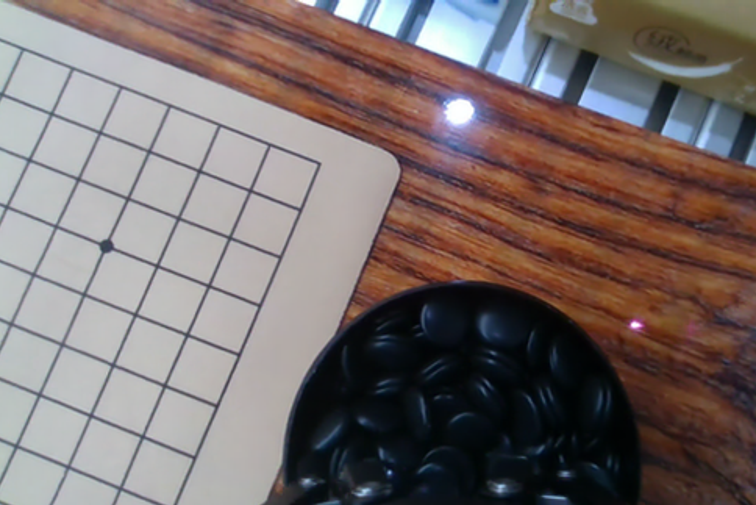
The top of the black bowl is 5 cm above the table.
